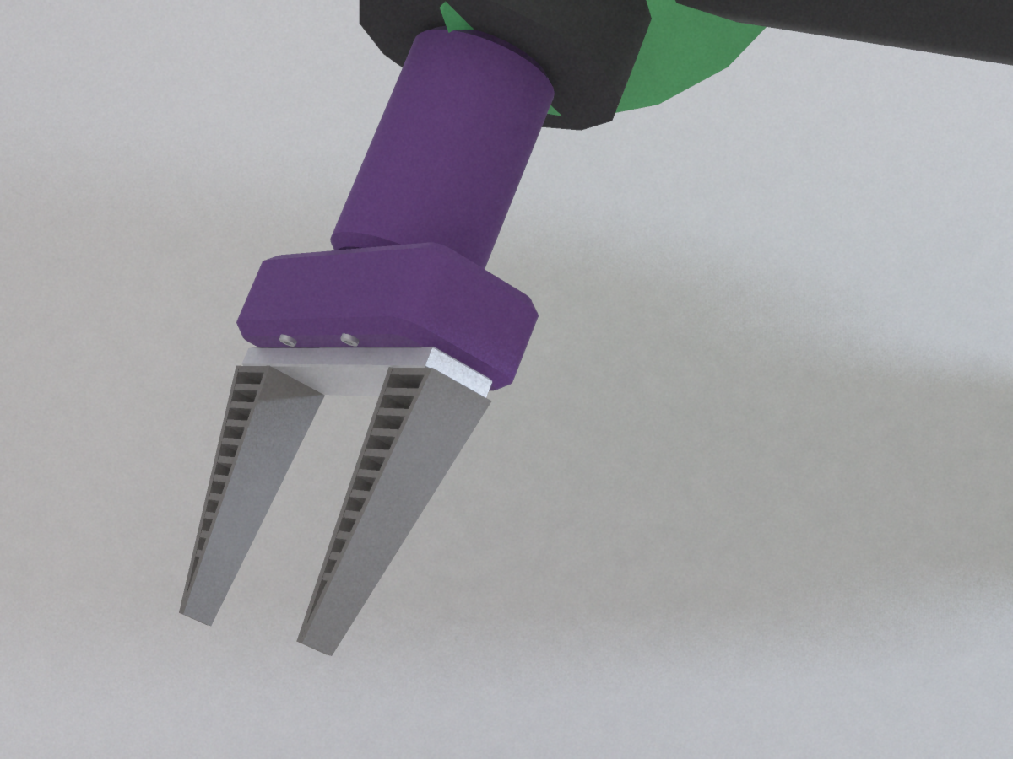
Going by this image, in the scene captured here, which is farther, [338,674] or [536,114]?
[338,674]

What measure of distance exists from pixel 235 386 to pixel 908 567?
0.818 feet

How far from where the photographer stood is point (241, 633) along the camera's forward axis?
2.235 ft

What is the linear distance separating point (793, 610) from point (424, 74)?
0.238 meters

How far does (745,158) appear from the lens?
809 mm

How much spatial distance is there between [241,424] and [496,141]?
0.360 ft

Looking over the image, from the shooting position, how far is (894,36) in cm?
55.0

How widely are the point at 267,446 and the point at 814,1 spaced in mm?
197

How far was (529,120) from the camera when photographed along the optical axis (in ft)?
1.844

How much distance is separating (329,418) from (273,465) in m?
0.160

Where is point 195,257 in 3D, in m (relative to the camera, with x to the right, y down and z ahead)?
(-0.121, -0.048, 0.783)

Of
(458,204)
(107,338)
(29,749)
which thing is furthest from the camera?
(107,338)

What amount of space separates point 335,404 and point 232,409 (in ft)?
0.506

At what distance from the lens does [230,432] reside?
584 mm

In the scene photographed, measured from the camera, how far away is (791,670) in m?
0.669

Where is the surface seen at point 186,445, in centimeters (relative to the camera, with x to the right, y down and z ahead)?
(-11.6, 2.4, 72.9)

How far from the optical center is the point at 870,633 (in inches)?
26.63

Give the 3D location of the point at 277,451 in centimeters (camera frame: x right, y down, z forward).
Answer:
(-6.6, 2.1, 57.6)

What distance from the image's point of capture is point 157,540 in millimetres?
705

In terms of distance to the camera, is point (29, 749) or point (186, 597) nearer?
point (186, 597)

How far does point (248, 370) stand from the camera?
58.5cm

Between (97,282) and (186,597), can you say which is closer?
(186,597)

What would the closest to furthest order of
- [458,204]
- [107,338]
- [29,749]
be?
1. [458,204]
2. [29,749]
3. [107,338]
